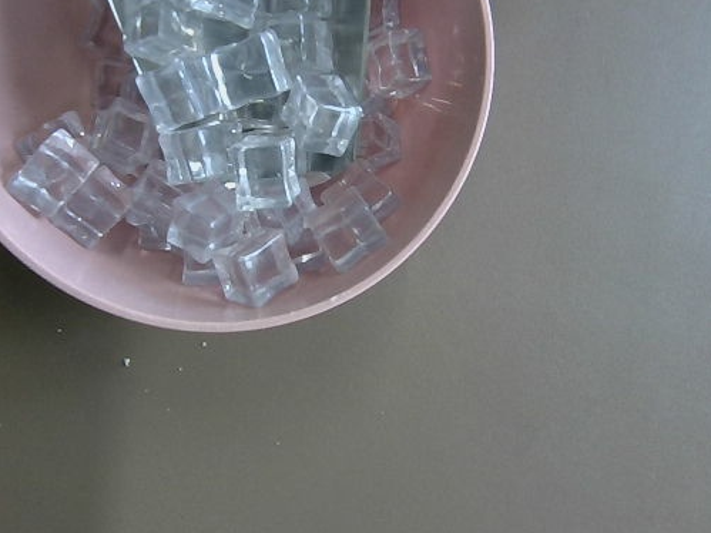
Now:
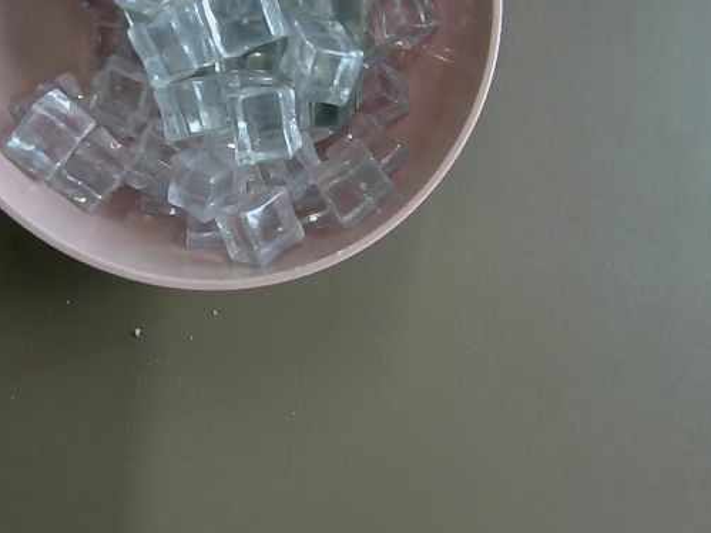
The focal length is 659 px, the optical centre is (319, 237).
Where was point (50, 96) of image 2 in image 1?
[56, 136]
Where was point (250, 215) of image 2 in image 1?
[247, 259]
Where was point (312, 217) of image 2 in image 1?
[305, 257]
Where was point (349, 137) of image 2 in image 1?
[343, 182]
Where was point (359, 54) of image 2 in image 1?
[358, 110]
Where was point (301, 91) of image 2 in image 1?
[302, 143]
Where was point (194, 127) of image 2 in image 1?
[197, 172]
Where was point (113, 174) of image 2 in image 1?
[114, 213]
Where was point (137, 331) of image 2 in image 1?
[127, 361]
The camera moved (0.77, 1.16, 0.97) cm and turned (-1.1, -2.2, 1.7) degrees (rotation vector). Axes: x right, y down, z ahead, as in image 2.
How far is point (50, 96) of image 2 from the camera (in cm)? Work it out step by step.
Same point in image 1: (56, 136)
Lens distortion: small
Without the rotation = (56, 136) rotated by (1.1, 2.2, -1.7) degrees = (81, 132)
Parallax in y = 132 - 96 = 36 px
Pixels from centre = 132 - 237 = -105 px
Depth = (focal length · move down - pixels from centre · move ahead) / parallax = (659 · 1.16 - (-105) · 0.97) / 36 = (764.44 - (-101.85)) / 36 = 866.29 / 36 = 24.1 cm
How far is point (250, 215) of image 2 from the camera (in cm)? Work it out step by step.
Same point in image 1: (247, 259)
Lens distortion: small
Without the rotation = (247, 259) rotated by (1.1, 2.2, -1.7) degrees = (273, 248)
Parallax in y = 248 - 215 = 33 px
Pixels from centre = 248 - 237 = 11 px
Depth = (focal length · move down - pixels from centre · move ahead) / parallax = (659 · 1.16 - 11 · 0.97) / 33 = (764.44 - 10.67) / 33 = 753.77 / 33 = 22.8 cm
